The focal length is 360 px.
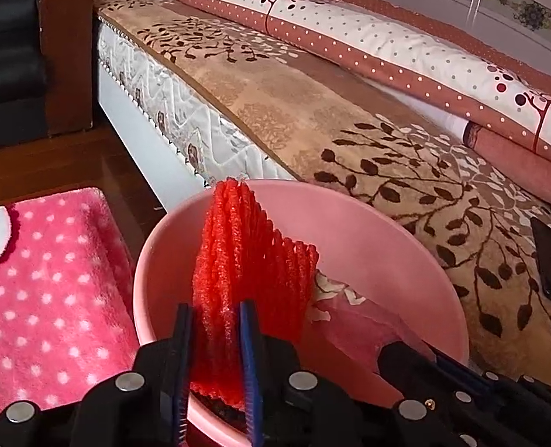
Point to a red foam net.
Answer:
(249, 273)

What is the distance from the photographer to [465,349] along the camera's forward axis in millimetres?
203

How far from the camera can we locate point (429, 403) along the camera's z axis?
0.378 ft

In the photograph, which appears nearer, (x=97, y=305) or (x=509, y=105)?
(x=97, y=305)

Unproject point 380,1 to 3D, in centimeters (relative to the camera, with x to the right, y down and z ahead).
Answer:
(59.6, -113.9, 157.0)

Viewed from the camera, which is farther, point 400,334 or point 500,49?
point 500,49

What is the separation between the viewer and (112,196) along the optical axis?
0.987 m

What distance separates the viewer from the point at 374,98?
564 millimetres

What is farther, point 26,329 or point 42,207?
point 42,207

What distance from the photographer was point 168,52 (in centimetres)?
63.1

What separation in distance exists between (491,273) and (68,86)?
4.174 ft

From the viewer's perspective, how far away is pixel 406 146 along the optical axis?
438 millimetres

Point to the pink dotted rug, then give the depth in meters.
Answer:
[9, 303], 0.178 meters

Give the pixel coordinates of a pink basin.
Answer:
(419, 267)

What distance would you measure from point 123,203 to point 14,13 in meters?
0.988

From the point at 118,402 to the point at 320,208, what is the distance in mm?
258

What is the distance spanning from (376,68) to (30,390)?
639 millimetres

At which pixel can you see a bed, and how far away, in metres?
(331,104), 0.505 metres

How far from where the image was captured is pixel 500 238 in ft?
1.137

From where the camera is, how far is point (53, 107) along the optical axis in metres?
1.034

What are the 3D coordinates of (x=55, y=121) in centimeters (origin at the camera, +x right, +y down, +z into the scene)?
(-76.9, -36.9, 107.3)
